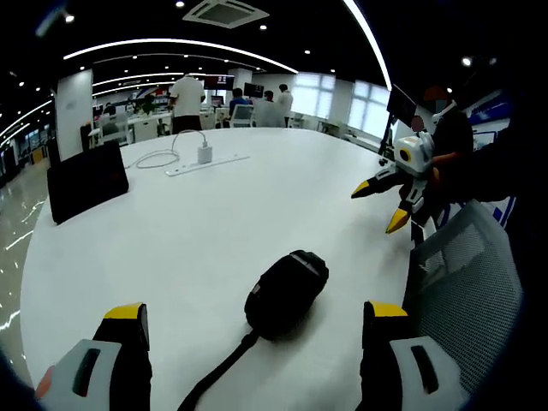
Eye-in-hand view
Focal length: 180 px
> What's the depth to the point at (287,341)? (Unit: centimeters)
~16.3 centimetres
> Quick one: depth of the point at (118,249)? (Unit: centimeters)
~21.8 centimetres
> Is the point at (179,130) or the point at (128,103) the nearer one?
The point at (179,130)
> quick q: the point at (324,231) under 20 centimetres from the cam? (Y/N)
N
